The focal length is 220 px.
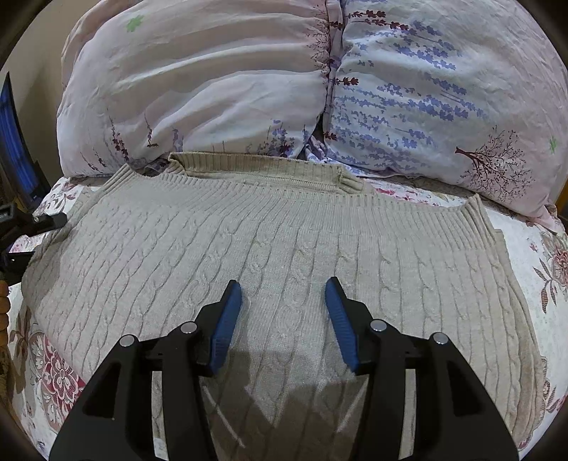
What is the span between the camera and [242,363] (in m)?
0.09

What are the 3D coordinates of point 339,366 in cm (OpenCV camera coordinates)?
(2.6, 6.4, 8.6)

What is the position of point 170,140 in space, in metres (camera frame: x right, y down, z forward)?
(-0.124, -0.099, 0.204)

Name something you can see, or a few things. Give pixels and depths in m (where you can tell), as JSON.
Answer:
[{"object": "pillows", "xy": [213, 89], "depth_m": 0.173}, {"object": "sweater", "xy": [284, 231], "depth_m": 0.152}, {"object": "bedsheet", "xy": [533, 255]}]

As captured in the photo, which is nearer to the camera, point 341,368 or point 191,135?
point 341,368

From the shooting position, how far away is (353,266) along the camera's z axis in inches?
5.03

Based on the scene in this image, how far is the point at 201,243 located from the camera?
5.60 inches

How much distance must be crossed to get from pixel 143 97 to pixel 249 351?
254 millimetres

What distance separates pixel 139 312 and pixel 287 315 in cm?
8.6

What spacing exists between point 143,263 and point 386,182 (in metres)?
0.24

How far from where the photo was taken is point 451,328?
9.0cm

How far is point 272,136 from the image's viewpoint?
0.650 ft

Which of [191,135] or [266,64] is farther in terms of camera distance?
[191,135]

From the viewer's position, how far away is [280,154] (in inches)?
8.56

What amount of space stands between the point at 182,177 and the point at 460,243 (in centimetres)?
27.9

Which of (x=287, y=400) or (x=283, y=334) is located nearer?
(x=287, y=400)

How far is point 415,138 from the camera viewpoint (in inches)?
7.04

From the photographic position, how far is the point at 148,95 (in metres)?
0.17
